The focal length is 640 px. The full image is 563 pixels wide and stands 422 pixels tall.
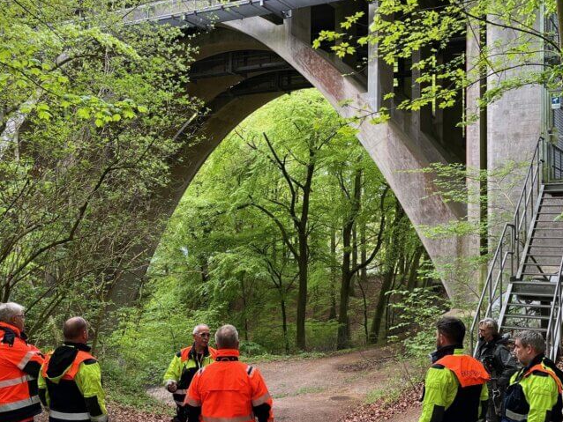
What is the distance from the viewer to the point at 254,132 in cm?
2479

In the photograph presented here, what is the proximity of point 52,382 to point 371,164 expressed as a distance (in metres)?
19.0

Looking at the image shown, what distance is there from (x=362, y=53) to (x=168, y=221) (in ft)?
34.8

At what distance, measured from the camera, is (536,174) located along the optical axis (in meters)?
11.2

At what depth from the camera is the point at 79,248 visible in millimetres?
9900

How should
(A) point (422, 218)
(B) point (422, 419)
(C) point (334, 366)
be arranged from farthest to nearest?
(C) point (334, 366) > (A) point (422, 218) > (B) point (422, 419)

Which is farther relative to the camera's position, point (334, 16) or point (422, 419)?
point (334, 16)

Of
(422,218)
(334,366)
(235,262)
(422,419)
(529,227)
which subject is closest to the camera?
(422,419)

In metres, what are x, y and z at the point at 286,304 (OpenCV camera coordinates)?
(0.21, 3.87, 26.60)

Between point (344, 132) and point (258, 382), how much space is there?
2779 mm

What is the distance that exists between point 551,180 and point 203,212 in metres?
15.5

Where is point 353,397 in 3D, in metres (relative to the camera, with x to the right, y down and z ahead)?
(1.52, 3.94, 13.53)

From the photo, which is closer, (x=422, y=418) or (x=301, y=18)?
(x=422, y=418)

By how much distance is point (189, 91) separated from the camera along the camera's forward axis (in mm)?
23572

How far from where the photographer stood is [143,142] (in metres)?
10.2

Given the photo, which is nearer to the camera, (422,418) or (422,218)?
(422,418)

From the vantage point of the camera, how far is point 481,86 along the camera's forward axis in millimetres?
12401

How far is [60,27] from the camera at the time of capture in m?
7.99

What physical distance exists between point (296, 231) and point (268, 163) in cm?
306

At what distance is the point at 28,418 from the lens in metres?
4.90

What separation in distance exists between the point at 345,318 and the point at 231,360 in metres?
20.3

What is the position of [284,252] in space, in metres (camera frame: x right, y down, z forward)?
(0.13, 1.65, 25.59)

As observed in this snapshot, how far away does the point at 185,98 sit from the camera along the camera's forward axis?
11.3 meters
